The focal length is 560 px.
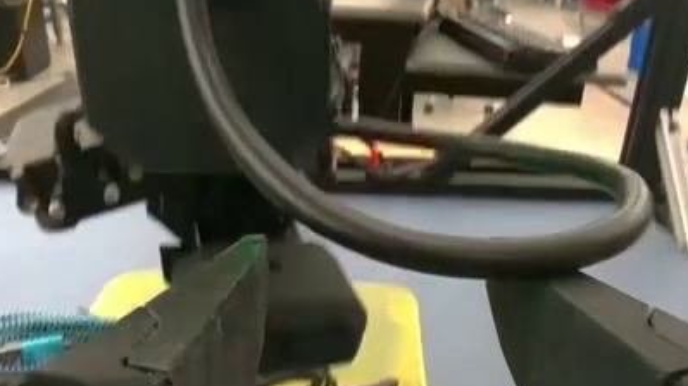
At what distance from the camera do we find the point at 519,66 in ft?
2.93

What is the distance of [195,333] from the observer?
6.8cm

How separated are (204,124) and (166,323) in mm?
73

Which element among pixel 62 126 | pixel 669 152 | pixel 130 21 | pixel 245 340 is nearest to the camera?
pixel 245 340

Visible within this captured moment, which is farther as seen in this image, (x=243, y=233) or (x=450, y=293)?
(x=450, y=293)

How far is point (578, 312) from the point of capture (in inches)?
3.00

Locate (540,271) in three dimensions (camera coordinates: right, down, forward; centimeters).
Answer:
(3.1, 1.2, 8.8)

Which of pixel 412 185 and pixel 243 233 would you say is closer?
pixel 243 233

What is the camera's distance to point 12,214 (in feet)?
1.80

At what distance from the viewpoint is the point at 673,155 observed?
0.57m

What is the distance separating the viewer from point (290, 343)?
0.587 ft

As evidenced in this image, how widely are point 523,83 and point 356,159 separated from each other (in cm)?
39.1

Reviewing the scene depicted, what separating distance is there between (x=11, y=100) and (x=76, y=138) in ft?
12.82

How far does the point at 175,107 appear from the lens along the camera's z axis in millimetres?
132

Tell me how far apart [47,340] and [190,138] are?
166mm

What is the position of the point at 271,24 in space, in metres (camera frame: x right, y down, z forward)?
(-0.017, -0.038, 0.125)

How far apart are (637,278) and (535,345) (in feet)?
1.55

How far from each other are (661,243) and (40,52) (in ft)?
14.16

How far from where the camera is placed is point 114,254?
495 mm

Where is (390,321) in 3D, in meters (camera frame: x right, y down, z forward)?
(0.028, 0.079, 0.351)

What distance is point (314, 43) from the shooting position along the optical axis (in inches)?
5.02

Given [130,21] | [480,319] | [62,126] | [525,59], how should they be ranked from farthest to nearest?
[525,59] → [480,319] → [62,126] → [130,21]

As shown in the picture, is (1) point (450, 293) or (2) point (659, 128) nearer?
(1) point (450, 293)
